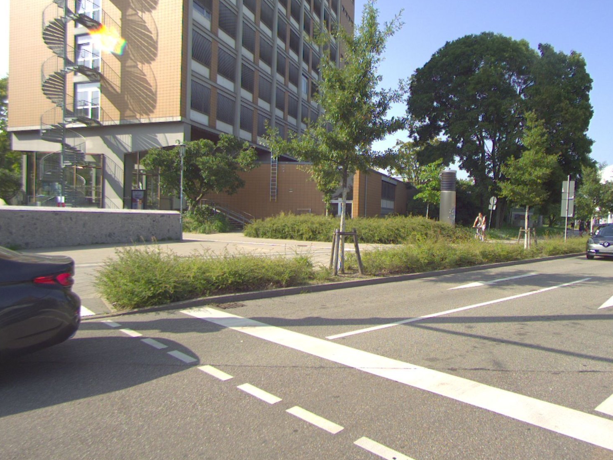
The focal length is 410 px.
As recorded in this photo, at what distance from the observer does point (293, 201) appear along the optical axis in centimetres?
3125

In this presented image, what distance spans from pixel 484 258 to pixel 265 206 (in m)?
20.3

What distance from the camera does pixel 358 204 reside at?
29.9 metres

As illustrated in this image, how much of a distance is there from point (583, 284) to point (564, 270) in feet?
10.4

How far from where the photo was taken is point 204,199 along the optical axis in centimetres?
3236

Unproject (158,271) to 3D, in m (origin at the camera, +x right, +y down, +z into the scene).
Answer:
(-2.65, 0.71, 7.53)

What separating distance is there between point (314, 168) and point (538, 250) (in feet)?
38.1

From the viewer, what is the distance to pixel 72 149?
31.9 metres

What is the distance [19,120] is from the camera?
35.5 metres

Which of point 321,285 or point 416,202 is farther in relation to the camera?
point 416,202

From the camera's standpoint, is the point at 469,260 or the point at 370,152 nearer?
the point at 370,152

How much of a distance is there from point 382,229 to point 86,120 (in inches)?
983

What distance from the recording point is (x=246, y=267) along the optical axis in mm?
8419

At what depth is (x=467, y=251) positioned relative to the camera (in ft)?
43.8

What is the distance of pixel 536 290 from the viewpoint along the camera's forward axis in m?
9.01

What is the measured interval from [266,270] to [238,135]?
29.2 metres

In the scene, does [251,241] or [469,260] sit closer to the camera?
[469,260]

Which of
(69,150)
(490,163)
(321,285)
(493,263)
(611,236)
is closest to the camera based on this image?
(321,285)

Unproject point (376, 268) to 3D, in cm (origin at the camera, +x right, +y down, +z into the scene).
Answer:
(187, 99, 1093)

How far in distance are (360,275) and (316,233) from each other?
41.1 ft

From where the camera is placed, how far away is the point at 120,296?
717cm

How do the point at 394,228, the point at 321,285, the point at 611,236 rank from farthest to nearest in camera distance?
the point at 394,228 > the point at 611,236 > the point at 321,285

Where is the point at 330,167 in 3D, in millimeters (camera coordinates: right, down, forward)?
(616, -1528, 10389)
